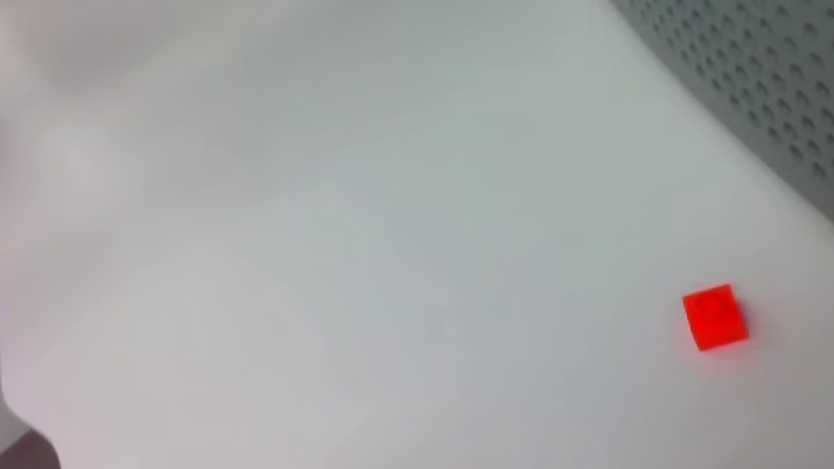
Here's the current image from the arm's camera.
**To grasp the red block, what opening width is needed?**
0.016 meters.

